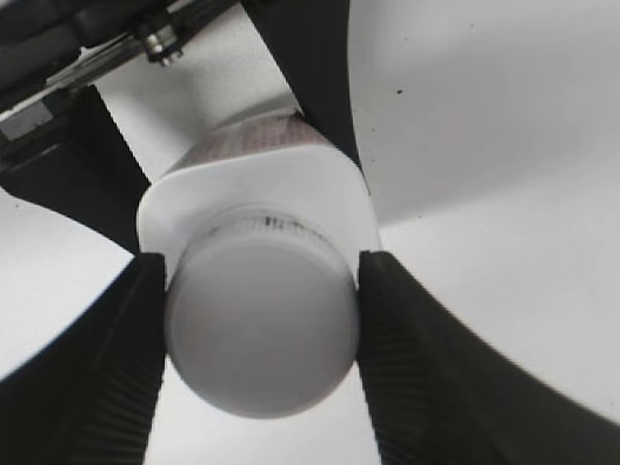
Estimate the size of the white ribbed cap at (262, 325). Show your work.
Actual size: about 3.6 cm
Opposite edges: (262, 213), (262, 417)
Apparent size = 417 - 213 = 204 px
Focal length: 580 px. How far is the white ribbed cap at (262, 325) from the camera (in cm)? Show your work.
Distance from the camera = focal length * actual size / apparent size = 580 * 3.6 / 204 = 10.2 cm
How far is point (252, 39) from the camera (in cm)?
20.3
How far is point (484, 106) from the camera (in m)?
0.206
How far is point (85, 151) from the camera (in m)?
0.135
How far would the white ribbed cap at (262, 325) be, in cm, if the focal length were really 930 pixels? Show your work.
Distance from the camera = focal length * actual size / apparent size = 930 * 3.6 / 204 = 16.4 cm
